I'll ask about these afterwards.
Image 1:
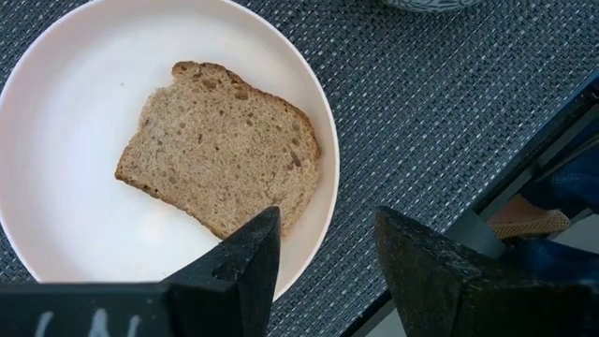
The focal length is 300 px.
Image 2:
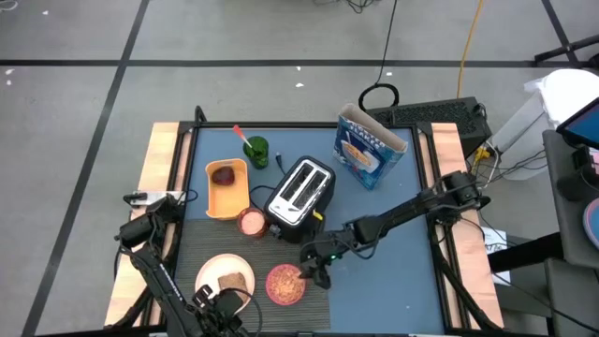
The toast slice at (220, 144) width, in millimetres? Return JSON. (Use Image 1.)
{"value_mm": 110}
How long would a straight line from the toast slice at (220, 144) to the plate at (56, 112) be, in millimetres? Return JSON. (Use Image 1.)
{"value_mm": 93}
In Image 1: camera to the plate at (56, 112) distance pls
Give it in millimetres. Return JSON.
{"value_mm": 169}
